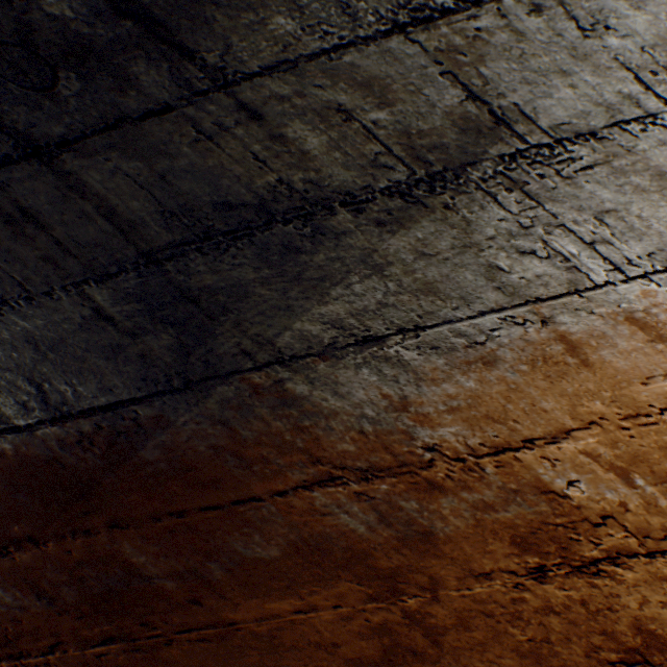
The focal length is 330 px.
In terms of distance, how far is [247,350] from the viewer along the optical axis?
2.28 ft

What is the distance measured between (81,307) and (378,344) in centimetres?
64

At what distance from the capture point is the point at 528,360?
0.65 m

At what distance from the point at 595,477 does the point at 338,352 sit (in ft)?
1.85

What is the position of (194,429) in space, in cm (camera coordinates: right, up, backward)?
(-30, -21, -72)

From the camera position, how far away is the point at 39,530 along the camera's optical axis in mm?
769

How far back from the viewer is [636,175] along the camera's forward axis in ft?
2.01

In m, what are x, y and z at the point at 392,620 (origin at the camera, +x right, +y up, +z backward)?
(0.13, -0.62, -0.72)

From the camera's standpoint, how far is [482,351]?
2.16 feet

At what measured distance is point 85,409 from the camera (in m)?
0.74

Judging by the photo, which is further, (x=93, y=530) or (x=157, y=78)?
(x=93, y=530)

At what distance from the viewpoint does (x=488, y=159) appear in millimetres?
630

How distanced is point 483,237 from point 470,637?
83cm

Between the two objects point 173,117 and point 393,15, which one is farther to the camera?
point 173,117

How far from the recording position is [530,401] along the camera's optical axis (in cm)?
66

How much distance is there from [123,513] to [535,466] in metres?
0.89

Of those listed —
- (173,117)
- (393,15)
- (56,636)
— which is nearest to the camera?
(393,15)

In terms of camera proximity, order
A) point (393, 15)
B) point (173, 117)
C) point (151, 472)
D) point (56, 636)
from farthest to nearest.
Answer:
point (56, 636) → point (151, 472) → point (173, 117) → point (393, 15)

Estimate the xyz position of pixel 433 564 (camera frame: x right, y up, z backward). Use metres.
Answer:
(0.21, -0.48, -0.70)

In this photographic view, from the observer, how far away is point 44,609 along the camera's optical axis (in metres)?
0.78

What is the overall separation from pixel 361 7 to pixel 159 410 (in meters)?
0.87

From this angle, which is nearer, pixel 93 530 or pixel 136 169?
pixel 136 169

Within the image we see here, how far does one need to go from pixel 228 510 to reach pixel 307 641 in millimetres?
341
